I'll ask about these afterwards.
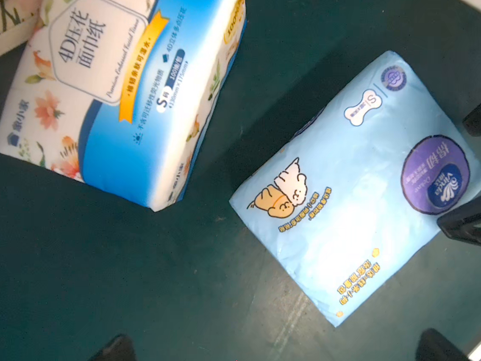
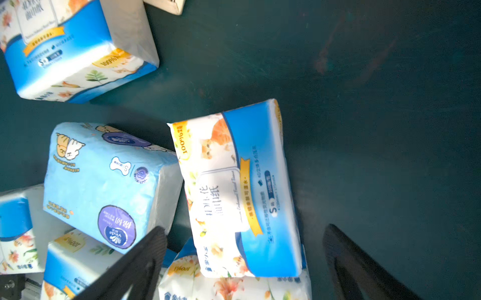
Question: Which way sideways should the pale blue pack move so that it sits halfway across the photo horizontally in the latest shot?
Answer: right

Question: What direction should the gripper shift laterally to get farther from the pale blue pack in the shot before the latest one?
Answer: left

